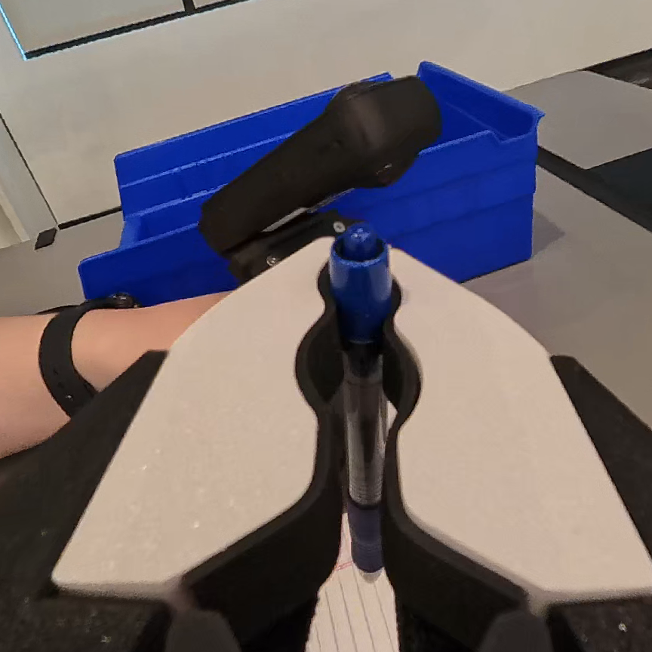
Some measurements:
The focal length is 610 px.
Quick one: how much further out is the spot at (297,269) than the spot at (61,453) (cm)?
about 3.5 centimeters

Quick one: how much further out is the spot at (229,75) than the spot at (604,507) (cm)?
about 261.4 centimeters

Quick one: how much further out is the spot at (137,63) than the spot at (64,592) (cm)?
about 253.5 centimeters

